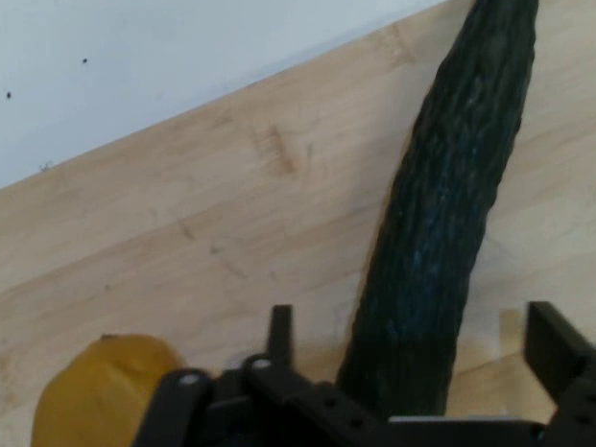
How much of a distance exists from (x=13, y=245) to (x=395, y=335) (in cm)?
17.5

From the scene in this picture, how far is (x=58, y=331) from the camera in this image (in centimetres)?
24.7

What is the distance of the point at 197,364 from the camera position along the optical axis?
0.235 m

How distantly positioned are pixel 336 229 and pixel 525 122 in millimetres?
88

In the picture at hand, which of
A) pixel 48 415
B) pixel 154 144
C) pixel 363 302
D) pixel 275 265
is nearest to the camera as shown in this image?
pixel 48 415

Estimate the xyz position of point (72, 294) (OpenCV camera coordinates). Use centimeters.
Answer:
(-9.6, 3.1, 25.0)

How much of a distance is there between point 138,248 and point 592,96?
19.7 cm

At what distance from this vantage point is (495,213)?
23.0 cm

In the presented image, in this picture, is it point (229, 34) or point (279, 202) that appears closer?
point (279, 202)

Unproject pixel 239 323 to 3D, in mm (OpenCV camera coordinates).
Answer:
(-24, 41, 237)

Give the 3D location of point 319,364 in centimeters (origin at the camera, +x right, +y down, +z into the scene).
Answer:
(0.8, 5.5, 22.9)

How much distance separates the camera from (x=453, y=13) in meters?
0.256

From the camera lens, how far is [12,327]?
0.251 metres

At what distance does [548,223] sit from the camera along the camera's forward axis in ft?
0.743

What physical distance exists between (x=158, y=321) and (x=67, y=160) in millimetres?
88

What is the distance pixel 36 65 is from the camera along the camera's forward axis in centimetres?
29.5

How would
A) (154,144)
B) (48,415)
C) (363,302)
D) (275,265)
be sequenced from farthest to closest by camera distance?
(154,144)
(275,265)
(363,302)
(48,415)

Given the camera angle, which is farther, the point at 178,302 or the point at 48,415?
the point at 178,302

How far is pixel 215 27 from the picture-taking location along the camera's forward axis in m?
0.283

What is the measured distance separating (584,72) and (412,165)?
8.9 centimetres

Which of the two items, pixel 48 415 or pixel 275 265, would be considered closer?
pixel 48 415

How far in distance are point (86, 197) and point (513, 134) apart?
180mm

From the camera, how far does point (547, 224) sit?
0.226 meters
